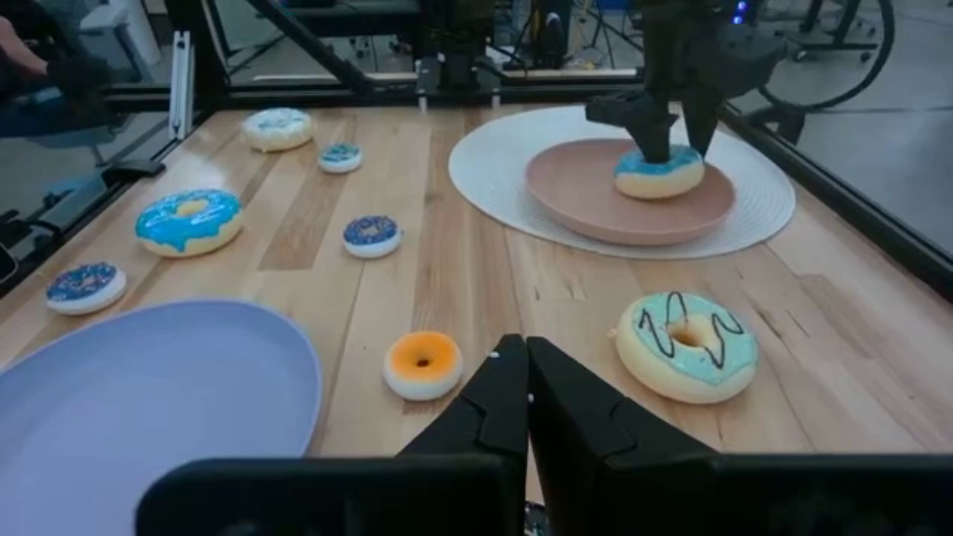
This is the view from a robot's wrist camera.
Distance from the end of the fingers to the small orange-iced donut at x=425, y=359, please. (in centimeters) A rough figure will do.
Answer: 20
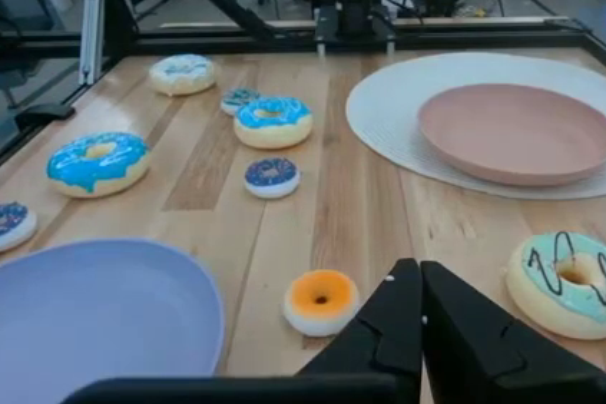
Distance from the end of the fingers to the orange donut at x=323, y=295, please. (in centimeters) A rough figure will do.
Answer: 20
